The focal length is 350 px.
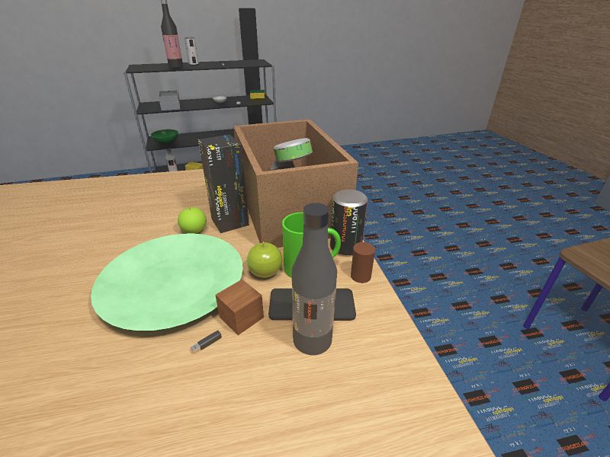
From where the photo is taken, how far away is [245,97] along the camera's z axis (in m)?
2.132

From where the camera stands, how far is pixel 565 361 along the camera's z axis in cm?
153.2

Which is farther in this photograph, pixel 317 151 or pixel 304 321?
pixel 317 151

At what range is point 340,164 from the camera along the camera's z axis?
664 millimetres

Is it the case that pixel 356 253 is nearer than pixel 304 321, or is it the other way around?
pixel 304 321

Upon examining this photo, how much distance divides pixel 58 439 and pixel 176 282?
0.898 feet

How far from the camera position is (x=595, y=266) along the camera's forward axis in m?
1.361

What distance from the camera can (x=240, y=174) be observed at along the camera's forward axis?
718 millimetres

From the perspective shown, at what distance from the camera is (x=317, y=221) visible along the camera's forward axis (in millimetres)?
394

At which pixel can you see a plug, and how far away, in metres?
(206, 341), 0.511 metres

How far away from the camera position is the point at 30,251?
2.318ft

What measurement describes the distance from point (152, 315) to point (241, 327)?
0.150 meters

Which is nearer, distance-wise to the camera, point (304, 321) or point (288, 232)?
point (304, 321)

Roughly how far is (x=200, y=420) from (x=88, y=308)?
29.7cm

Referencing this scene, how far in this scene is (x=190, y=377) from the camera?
475mm

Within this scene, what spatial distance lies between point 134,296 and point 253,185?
0.292 metres

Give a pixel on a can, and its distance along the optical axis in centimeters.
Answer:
(293, 150), 74.3 centimeters

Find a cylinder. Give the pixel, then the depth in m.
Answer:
[362,262], 0.608 m

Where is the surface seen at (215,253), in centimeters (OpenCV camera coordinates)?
(-17.8, 4.9, 68.6)

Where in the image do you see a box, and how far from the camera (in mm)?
[225, 181], 708 mm

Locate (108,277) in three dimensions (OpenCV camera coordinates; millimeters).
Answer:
(-350, 88, 616)
